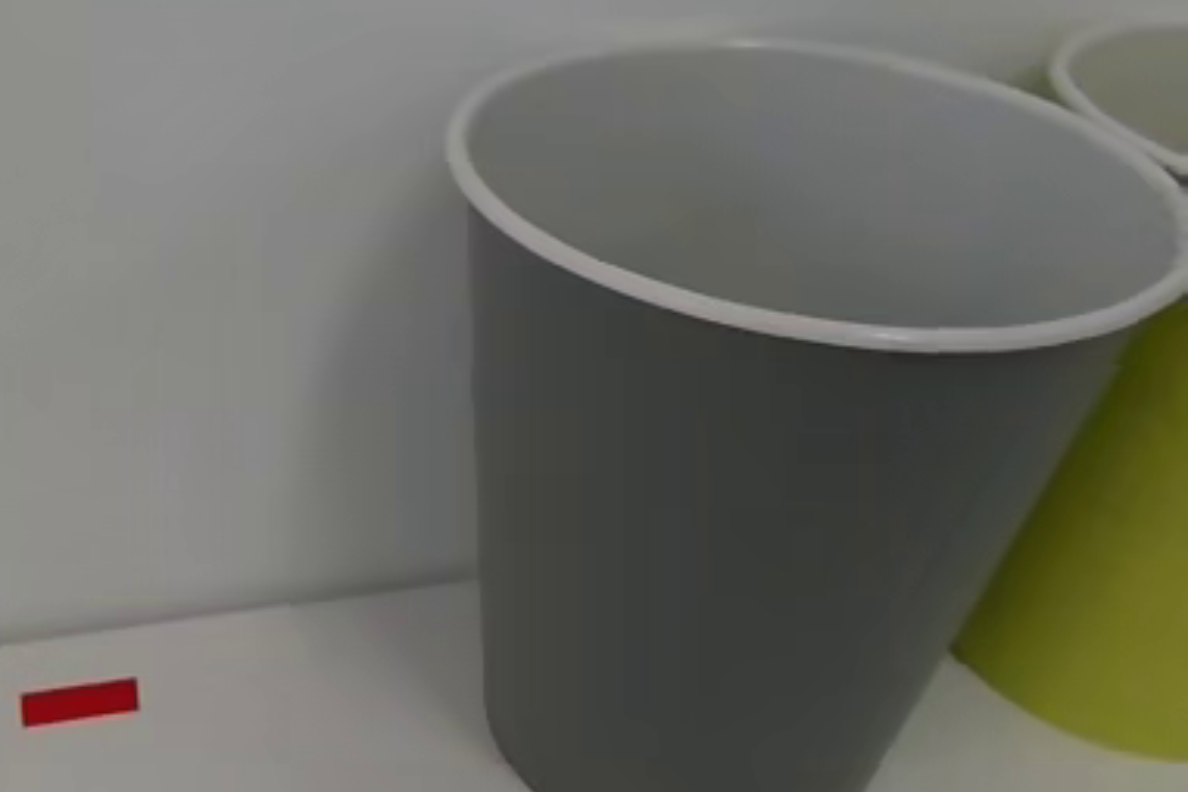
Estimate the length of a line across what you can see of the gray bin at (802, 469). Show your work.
True size ≈ 17.8 cm
Opposite edges: (477, 465), (1084, 423)
Size in the image = √((1084 − 477)² + (465 − 423)²) = 608 px
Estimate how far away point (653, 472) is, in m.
0.33
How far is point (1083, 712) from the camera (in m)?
0.50
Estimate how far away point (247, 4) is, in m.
0.39
